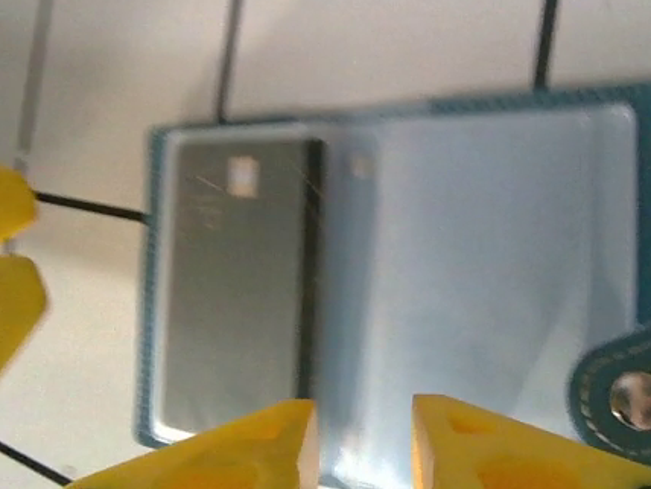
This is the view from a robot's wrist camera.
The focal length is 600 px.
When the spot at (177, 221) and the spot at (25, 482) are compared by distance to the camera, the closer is the spot at (177, 221).
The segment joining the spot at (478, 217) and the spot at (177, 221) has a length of 3.7 inches.
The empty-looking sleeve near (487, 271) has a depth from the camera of 5.6 inches.
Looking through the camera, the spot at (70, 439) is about 8.9 inches away.
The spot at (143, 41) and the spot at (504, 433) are 7.4 inches apart.
